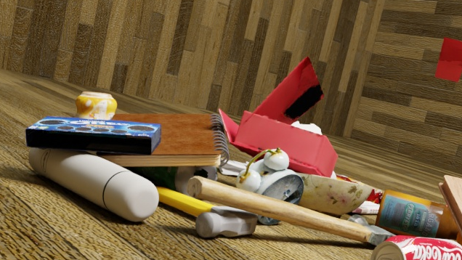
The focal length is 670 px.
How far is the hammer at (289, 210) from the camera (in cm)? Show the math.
Edge pixels: (187, 185), (387, 238)
Real size across the line of sight ≈ 26.1 cm
Apparent size = √((387 - 187)² + (238 - 185)²) = 207 px
Depth = focal length · real size / apparent size = 670 · 26.1 / 207 = 84.5 cm
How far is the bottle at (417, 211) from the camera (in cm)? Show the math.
Edge pixels: (379, 208), (458, 228)
Real size across the line of sight ≈ 13.0 cm
Apparent size = √((458 - 379)² + (228 - 208)²) = 81 px
Depth = focal length · real size / apparent size = 670 · 13.0 / 81 = 107.5 cm
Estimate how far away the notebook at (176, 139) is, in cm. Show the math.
Edge pixels: (102, 155), (228, 155)
Real size across the line of sight ≈ 18.0 cm
Apparent size = 228 - 102 = 126 px
Depth = focal length · real size / apparent size = 670 · 18.0 / 126 = 95.7 cm
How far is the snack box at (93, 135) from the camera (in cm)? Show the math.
Edge pixels: (25, 130), (161, 140)
Real size across the line of sight ≈ 17.0 cm
Apparent size = √((161 - 25)² + (140 - 130)²) = 136 px
Depth = focal length · real size / apparent size = 670 · 17.0 / 136 = 83.8 cm
